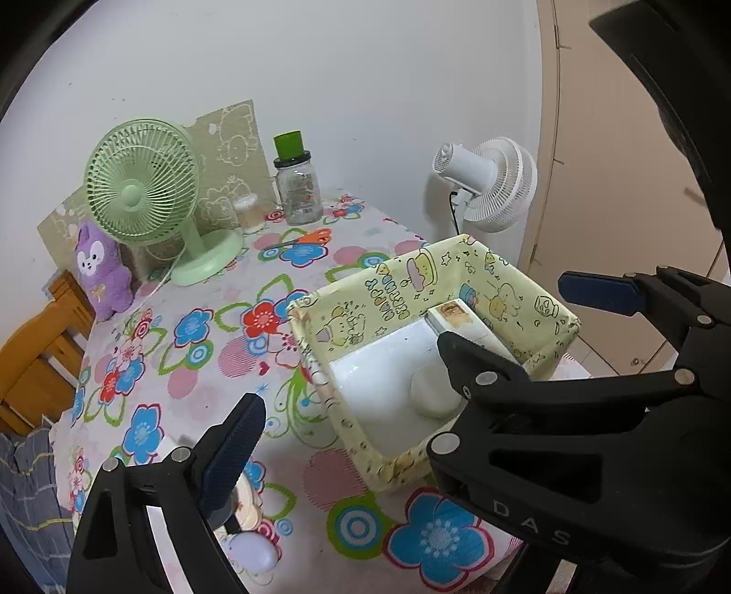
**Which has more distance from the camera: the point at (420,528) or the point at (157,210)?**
The point at (157,210).

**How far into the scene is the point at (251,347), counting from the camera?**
12.9 in.

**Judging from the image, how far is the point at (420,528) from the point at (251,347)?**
10.7 in.

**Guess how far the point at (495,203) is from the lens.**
24.6 in.

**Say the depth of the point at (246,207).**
19.9 in.

